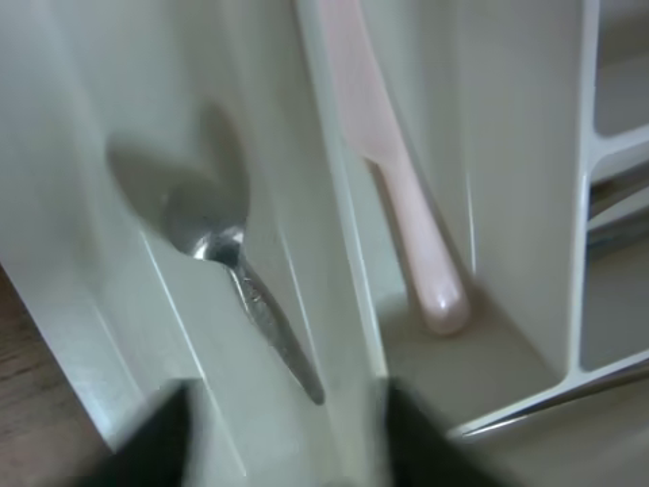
(1) Reading the photo left to right like a line of English text, do you come to the shiny spoon seen at (203, 221) after or before the photo's centre?
Solution: Before
(2) Once the picture is given a quarter turn to the right, is the pale pink plastic knife seen at (368, 121) positioned lower or higher than the shiny spoon seen at (203, 221)?
Solution: Lower
(3) Using screen coordinates where y increases downward, is the dy needed to move a cursor from the pale pink plastic knife seen at (368, 121) to the shiny spoon seen at (203, 221) negative or positive?
Solution: Positive
(4) In a coordinate system for this image where y increases upward, would the pale pink plastic knife seen at (368, 121) get a lower y value than the shiny spoon seen at (203, 221)?
Solution: No
